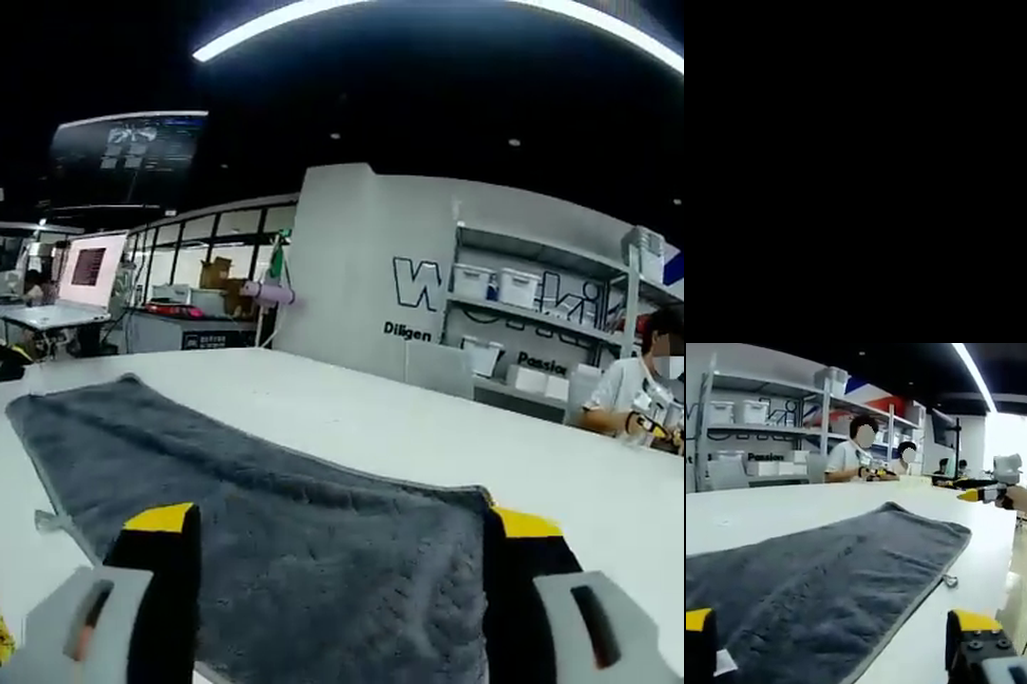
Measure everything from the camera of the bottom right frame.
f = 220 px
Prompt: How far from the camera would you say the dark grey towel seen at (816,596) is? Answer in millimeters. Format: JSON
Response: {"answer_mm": 262}

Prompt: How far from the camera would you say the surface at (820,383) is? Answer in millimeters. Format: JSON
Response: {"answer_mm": 2870}

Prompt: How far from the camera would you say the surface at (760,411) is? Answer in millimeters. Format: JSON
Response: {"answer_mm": 2023}

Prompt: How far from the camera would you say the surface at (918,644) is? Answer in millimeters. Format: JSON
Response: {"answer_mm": 203}

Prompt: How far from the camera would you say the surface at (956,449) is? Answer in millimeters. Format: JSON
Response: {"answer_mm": 2161}

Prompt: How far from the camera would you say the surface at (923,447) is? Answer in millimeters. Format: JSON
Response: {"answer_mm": 5187}

